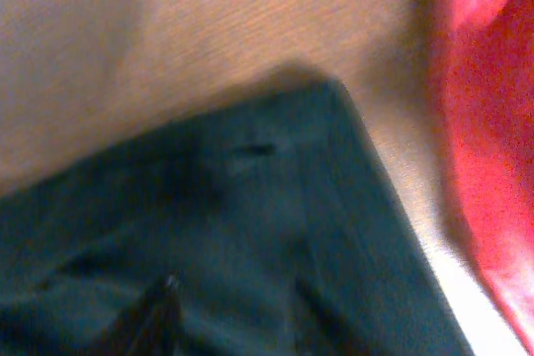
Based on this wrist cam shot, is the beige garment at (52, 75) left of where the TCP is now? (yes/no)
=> yes
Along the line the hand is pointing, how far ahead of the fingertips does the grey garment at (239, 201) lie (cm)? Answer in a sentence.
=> The grey garment at (239, 201) lies ahead of the gripper tips, along the gripper axis, by 6.0cm.
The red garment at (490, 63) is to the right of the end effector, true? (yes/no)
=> yes
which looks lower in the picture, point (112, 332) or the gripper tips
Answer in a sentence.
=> Point (112, 332) is lower in the picture.
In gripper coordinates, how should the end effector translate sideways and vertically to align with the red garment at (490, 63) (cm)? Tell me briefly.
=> Shift 8.5cm right and 6.2cm up.
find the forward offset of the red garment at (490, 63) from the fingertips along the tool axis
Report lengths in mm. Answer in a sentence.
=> In the gripper's forward direction, the gap from the tips to the red garment at (490, 63) measures 39mm.
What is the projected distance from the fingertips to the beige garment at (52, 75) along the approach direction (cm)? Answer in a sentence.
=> The remaining forward travel before the fingers are even with the beige garment at (52, 75) is 11.1cm.
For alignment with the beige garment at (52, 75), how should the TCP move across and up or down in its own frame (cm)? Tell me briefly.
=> It's 9.8cm left and 4.9cm up.
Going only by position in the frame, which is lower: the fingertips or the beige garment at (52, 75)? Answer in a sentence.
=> In the frame, the fingertips appear lower than the beige garment at (52, 75).
